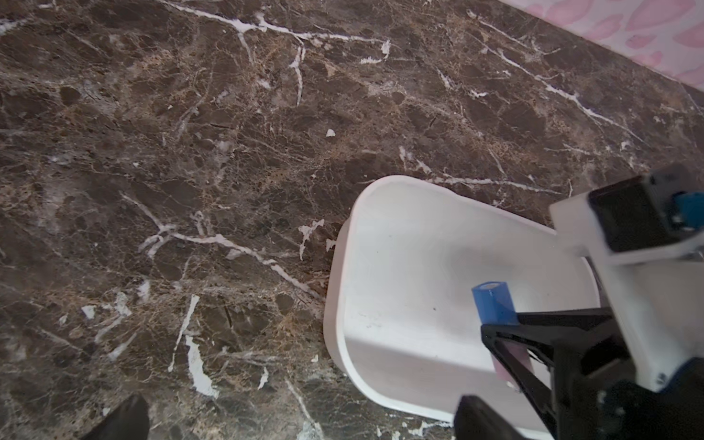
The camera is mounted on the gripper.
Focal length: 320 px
Input: distance from the brown white-veined marble tabletop seen at (152, 192) to the spot at (378, 62)?
Output: 28.8 centimetres
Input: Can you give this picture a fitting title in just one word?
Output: Grasping
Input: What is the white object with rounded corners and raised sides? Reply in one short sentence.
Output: It is a shallow open tray.
Input: What's the distance between the shallow white plastic storage box seen at (400, 251) and the spot at (656, 277)?
Output: 18.3 centimetres
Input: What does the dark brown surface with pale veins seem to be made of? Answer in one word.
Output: Marble
